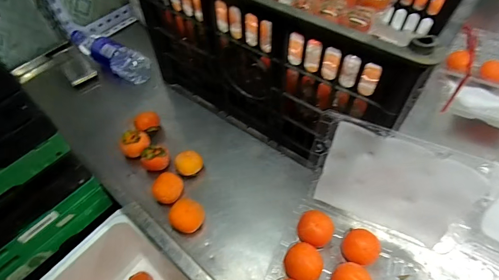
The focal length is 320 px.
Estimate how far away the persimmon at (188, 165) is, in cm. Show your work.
Edges: (174, 163), (203, 163)
Actual size ≈ 5.3 cm
Size in the image = 203 − 174 = 29 px
Depth = focal length × actual size / size in the image = 320 × 5.3 / 29 = 58.5 cm
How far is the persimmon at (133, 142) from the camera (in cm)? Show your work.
Edges: (119, 144), (150, 144)
Actual size ≈ 5.8 cm
Size in the image = 150 − 119 = 31 px
Depth = focal length × actual size / size in the image = 320 × 5.8 / 31 = 59.9 cm
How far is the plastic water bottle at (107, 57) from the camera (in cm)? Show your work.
Edges: (71, 32), (150, 76)
Actual size ≈ 21.0 cm
Size in the image = √((150 − 71)² + (76 − 32)²) = 90 px
Depth = focal length × actual size / size in the image = 320 × 21.0 / 90 = 74.7 cm
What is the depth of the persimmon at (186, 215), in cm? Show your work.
Edges: (168, 215), (205, 215)
Actual size ≈ 6.0 cm
Size in the image = 205 − 168 = 37 px
Depth = focal length × actual size / size in the image = 320 × 6.0 / 37 = 51.9 cm
